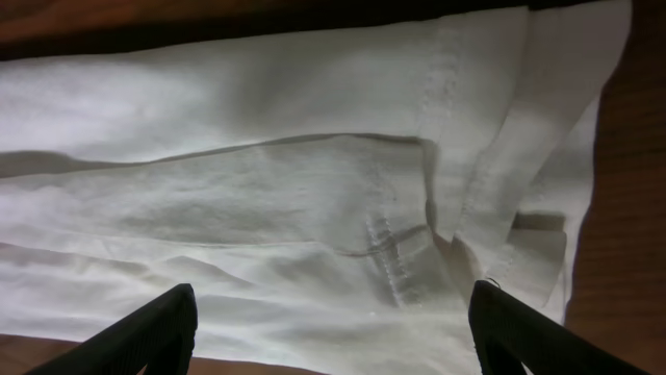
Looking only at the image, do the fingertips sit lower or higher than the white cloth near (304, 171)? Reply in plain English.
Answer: The fingertips are lower in the image.
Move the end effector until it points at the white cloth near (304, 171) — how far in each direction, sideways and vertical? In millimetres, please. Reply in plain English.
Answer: Along its own axes, the gripper should go toward the white cloth near (304, 171) by 8 millimeters to the left and 31 millimeters up.
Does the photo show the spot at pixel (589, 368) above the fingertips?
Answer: No.
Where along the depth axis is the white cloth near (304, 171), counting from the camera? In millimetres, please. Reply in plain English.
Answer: The white cloth near (304, 171) has a depth from the camera of 107 millimeters.
